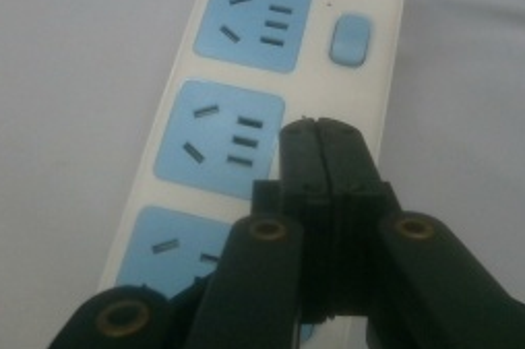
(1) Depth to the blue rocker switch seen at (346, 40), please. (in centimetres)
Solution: 15.1 centimetres
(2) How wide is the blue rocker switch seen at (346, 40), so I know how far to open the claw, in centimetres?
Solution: 1.2 centimetres
